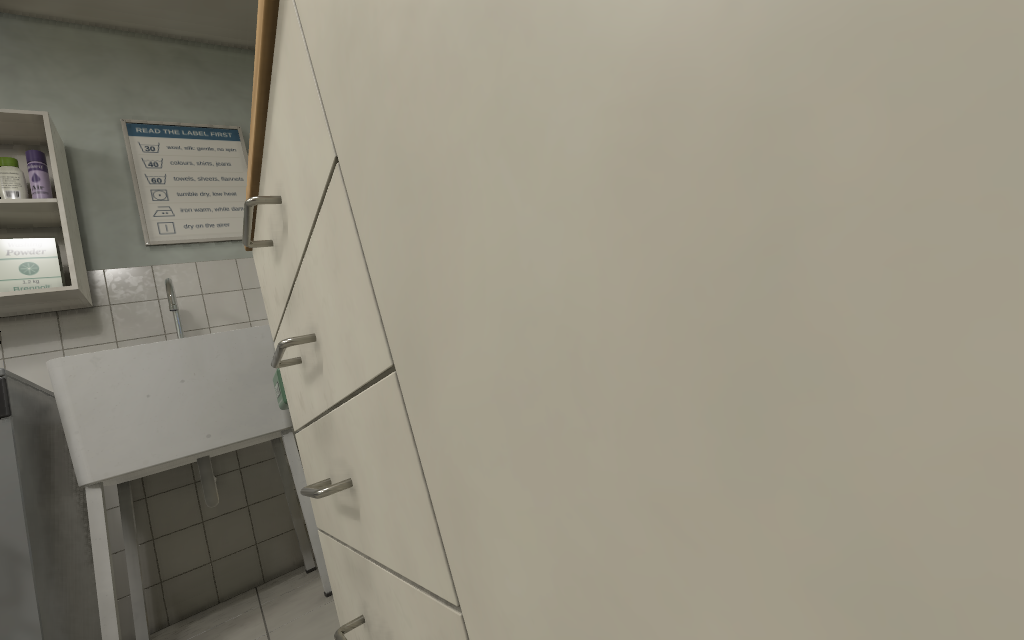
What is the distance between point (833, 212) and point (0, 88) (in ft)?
9.201

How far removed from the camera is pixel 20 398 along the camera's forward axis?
1156 millimetres

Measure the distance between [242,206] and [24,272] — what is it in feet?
2.584

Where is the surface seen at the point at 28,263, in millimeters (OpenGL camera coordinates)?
(-1648, 193, -1532)

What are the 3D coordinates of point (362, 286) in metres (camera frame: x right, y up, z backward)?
(-0.130, 0.029, -0.392)

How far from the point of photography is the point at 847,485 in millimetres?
111

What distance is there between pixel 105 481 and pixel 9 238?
1.130 meters

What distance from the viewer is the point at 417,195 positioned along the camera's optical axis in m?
0.275

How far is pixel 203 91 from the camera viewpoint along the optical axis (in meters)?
2.161

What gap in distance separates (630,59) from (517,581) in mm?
260

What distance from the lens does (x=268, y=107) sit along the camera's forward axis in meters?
0.578

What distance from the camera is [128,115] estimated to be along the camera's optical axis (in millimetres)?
1967

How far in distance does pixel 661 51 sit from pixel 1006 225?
3.58 inches

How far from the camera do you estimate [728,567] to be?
0.142 metres

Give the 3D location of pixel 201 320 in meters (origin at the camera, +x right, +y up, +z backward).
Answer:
(-1.304, -0.002, -1.888)

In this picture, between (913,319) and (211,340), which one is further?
(211,340)

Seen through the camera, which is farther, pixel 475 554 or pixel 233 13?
pixel 233 13

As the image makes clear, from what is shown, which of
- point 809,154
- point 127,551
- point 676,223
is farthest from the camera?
point 127,551

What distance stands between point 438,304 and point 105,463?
4.637ft

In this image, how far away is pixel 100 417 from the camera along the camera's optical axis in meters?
1.192

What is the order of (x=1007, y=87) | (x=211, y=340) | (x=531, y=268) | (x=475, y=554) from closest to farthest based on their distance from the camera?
(x=1007, y=87) → (x=531, y=268) → (x=475, y=554) → (x=211, y=340)

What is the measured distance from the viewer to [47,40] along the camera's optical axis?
6.202ft

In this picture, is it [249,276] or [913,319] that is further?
[249,276]
